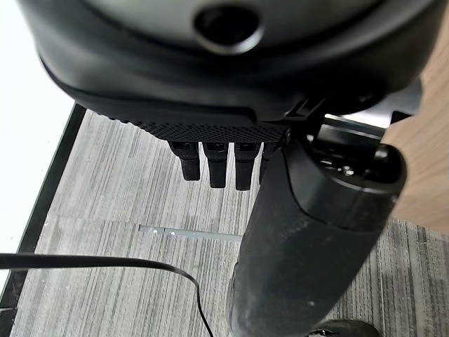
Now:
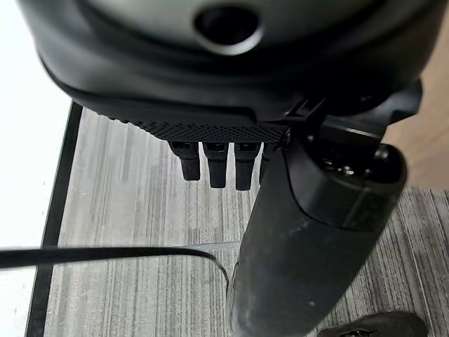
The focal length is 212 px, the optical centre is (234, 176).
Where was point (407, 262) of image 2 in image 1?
[374, 280]
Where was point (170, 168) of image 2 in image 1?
hidden
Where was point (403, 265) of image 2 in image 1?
[371, 282]
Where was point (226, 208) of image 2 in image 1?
[225, 203]
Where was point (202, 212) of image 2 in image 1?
[202, 202]
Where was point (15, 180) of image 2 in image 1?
[22, 133]
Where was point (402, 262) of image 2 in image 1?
[370, 279]
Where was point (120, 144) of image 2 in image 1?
hidden
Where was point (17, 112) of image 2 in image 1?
[37, 67]
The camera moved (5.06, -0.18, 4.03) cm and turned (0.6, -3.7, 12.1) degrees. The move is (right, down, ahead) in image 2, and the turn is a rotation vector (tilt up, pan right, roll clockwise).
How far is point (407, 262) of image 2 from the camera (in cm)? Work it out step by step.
Match in image 1: (374, 280)
Lens distortion: small
With the camera's turn undone = (374, 280) rotated by (-0.6, 3.7, -12.1) degrees = (416, 253)
Parallax in x = 416 - 407 = 9 px, too small to triangulate
Depth ≈ 39.2 cm
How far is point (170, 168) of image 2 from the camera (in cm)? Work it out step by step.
Match in image 1: hidden, so can't triangulate
Depth ≈ 63.1 cm
